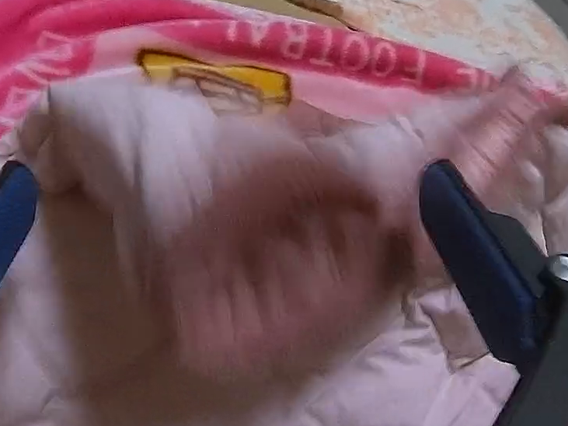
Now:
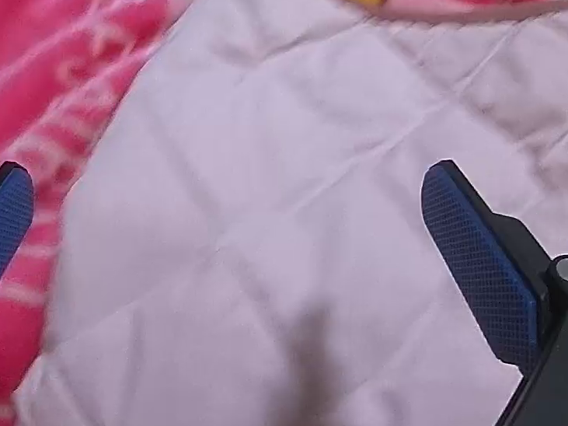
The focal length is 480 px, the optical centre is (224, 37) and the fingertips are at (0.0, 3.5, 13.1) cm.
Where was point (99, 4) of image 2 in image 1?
[15, 99]
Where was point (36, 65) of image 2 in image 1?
out of view
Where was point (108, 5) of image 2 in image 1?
[23, 101]
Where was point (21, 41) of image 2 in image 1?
out of view
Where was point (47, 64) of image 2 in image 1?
out of view
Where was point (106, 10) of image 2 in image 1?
[21, 106]
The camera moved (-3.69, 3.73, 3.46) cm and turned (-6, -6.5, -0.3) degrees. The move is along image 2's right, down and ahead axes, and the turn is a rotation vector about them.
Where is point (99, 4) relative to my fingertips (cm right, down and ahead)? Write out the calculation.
Match in image 1: (15, 99)
Lens distortion: too large to triangulate
Depth ~ 37.3 cm
Right of the camera ~ -9.9 cm
Down from the camera ~ -2.7 cm
Offset = (right, down, depth) - fingertips = (-9.9, -2.7, 37.3) - (0.0, 3.5, 13.1) = (-9.9, -6.2, 24.2) cm
Between the fingers? no
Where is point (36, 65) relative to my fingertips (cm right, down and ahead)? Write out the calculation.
Match in image 1: out of view, so can't triangulate
Depth ~ 31.4 cm
Right of the camera ~ -13.0 cm
Down from the camera ~ 1.9 cm
Offset = (right, down, depth) - fingertips = (-13.0, 1.9, 31.4) - (0.0, 3.5, 13.1) = (-13.0, -1.6, 18.3) cm
Between the fingers? no
